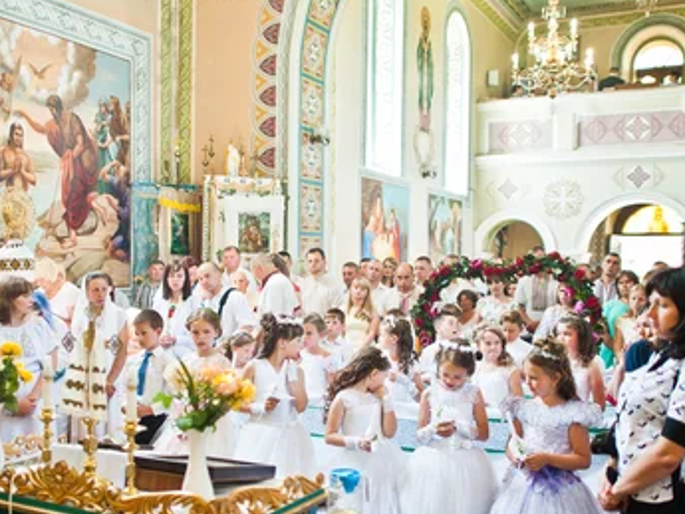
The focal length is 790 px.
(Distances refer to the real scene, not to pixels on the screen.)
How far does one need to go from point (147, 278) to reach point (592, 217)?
467 inches

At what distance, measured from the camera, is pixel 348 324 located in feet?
27.9

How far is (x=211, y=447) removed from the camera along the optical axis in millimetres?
4691

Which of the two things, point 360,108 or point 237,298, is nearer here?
point 237,298

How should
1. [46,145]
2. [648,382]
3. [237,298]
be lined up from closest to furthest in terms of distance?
[648,382] < [237,298] < [46,145]

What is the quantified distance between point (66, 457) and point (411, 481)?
1900 mm

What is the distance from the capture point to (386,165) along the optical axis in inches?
648

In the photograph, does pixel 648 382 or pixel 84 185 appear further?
pixel 84 185

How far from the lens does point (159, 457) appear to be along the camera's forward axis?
3.42 m

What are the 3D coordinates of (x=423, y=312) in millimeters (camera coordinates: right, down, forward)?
(736, 508, 7239)

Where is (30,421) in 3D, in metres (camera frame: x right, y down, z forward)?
(-2.13, 1.12, 5.30)

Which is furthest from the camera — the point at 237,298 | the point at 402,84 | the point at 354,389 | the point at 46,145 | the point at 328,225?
the point at 402,84

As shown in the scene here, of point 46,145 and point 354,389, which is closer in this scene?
point 354,389

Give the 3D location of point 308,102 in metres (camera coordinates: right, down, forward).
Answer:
(-0.54, -2.45, 12.67)

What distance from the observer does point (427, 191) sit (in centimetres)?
1761

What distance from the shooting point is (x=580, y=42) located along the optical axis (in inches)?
900

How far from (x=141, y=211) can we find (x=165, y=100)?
1884mm

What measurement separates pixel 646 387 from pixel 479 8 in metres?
19.2

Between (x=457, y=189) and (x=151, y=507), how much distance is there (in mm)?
17510

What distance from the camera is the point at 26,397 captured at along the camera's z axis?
5.12 meters

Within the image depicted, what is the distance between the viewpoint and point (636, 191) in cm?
1885

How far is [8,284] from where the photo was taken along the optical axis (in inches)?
204

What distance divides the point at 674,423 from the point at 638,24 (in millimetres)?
21689
